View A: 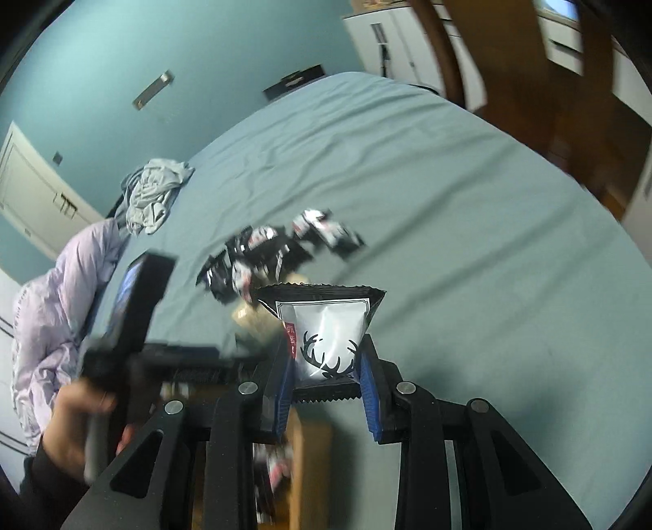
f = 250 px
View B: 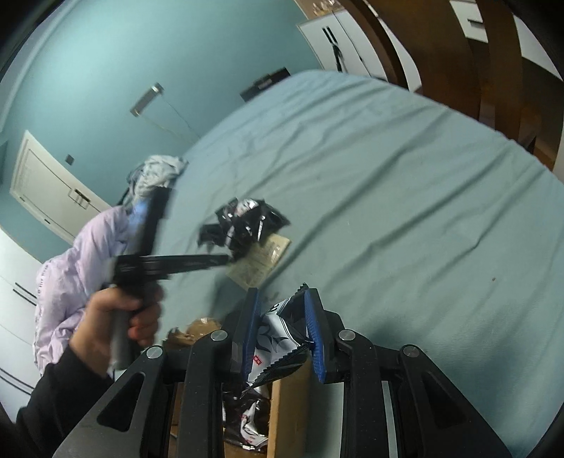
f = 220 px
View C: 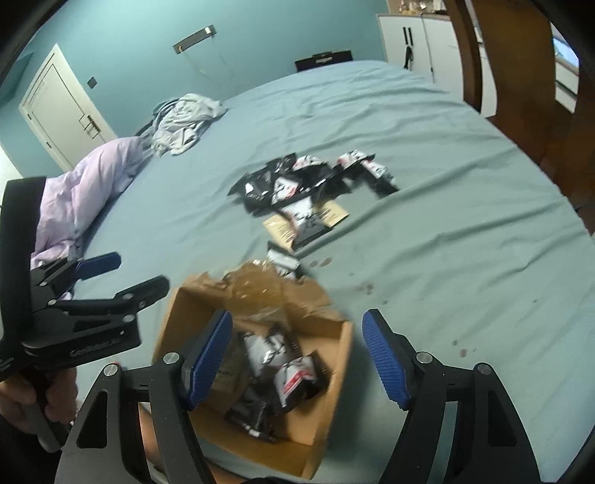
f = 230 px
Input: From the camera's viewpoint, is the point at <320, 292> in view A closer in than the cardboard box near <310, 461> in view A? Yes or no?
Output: yes
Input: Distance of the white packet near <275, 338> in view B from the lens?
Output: Estimated at 104 mm.
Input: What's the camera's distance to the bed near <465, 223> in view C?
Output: Roughly 225 mm.
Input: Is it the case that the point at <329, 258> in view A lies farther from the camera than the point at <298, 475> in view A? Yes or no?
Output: yes
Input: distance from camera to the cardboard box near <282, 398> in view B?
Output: Maybe 157 mm.
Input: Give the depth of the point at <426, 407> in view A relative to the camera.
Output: Approximately 66 mm.
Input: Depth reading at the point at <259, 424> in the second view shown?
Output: That's 176 mm.
